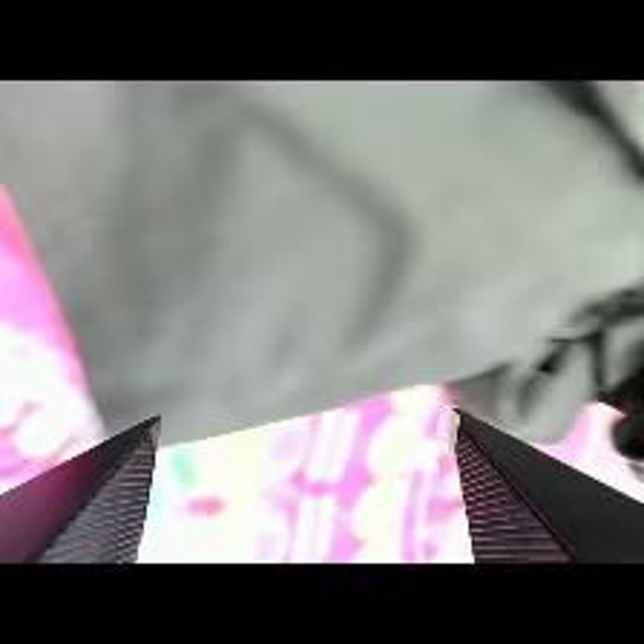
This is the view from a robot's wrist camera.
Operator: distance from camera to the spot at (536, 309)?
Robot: Close to 16 in.
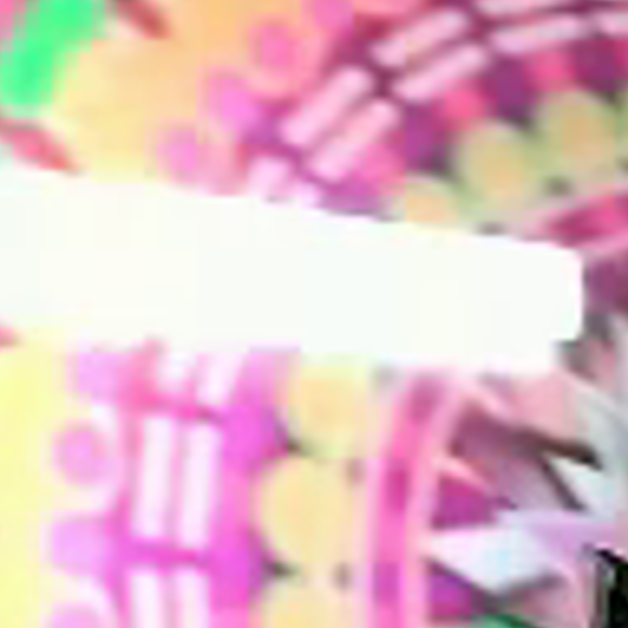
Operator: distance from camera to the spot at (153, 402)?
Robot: Close to 19 in.
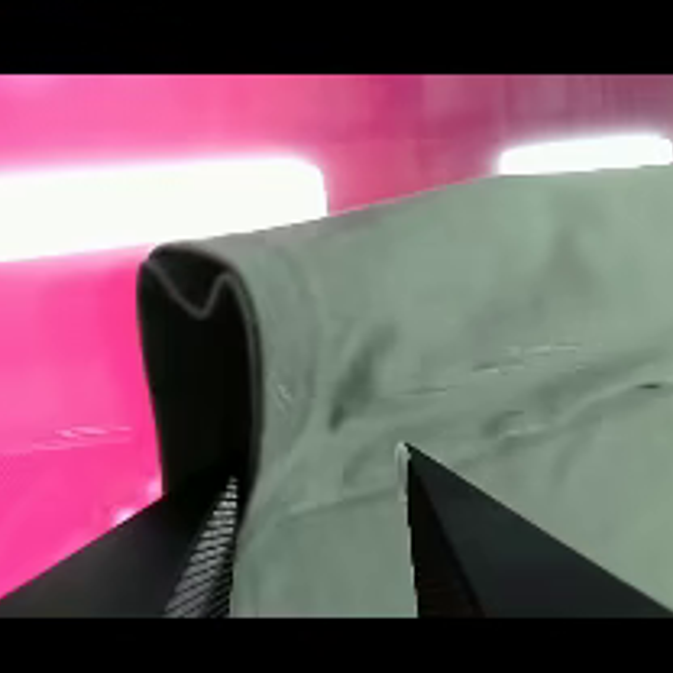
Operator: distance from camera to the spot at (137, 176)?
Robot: Close to 9 in.
